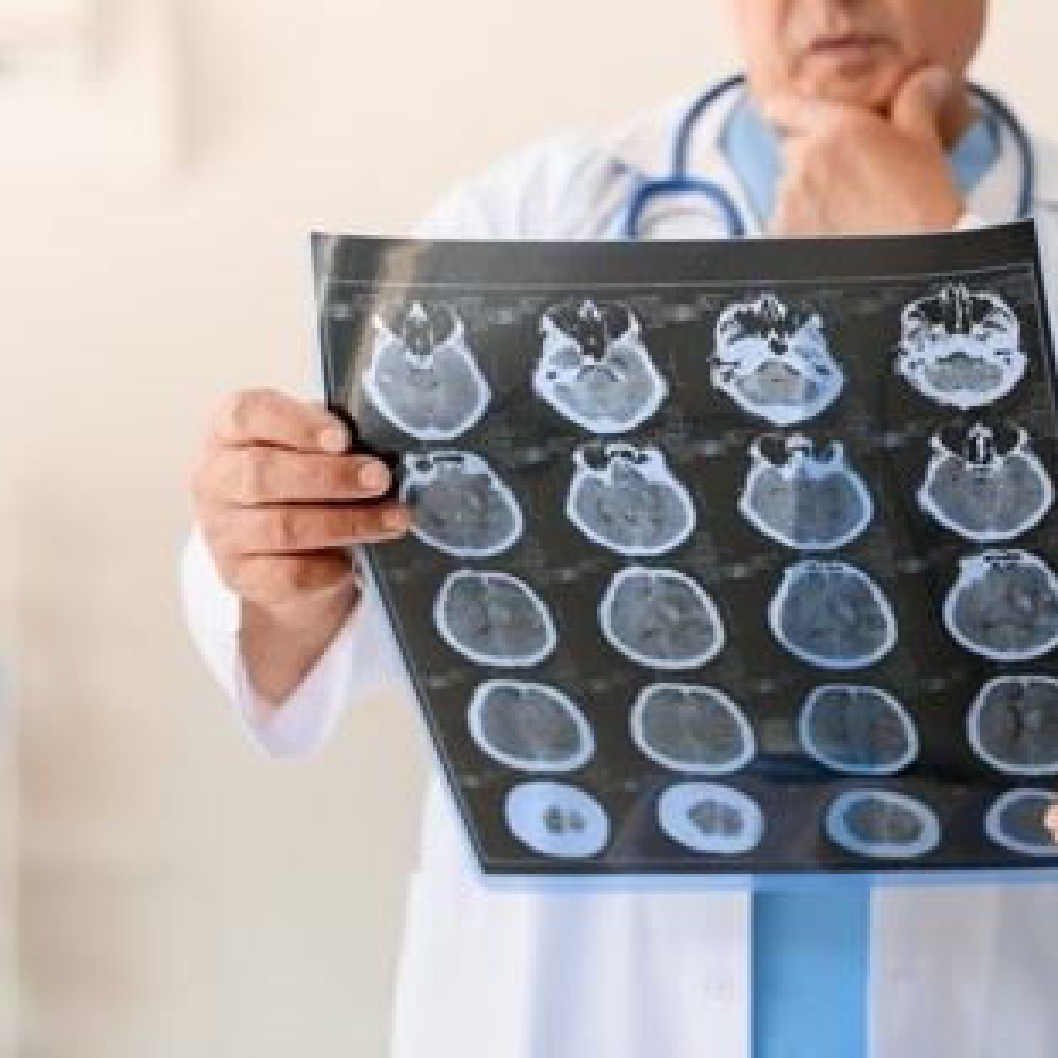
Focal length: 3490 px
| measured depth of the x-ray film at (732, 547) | 179 cm |
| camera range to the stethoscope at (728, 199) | 204 cm |
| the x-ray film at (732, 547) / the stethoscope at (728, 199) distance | 32 cm |
